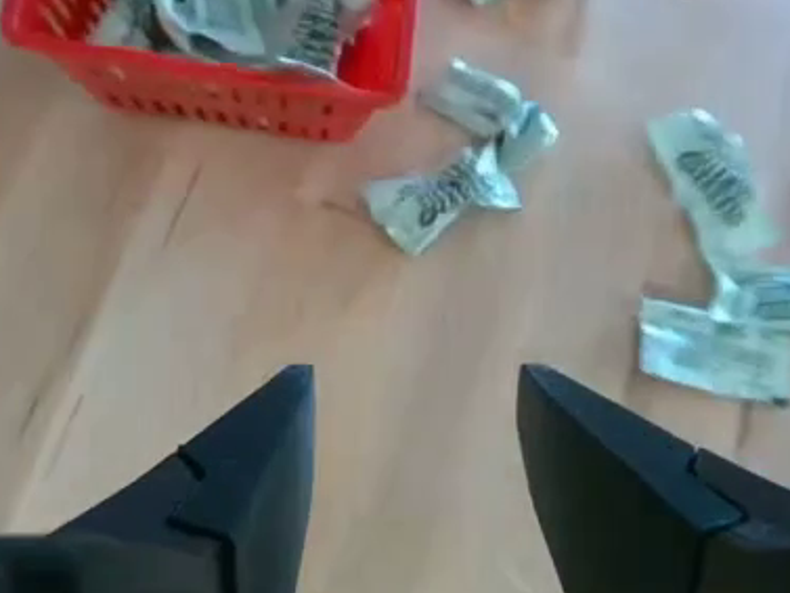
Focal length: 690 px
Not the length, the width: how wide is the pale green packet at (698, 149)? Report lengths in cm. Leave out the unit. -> 3.1
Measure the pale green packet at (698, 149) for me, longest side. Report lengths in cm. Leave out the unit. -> 6.2
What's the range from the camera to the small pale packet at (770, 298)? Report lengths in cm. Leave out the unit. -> 24.6
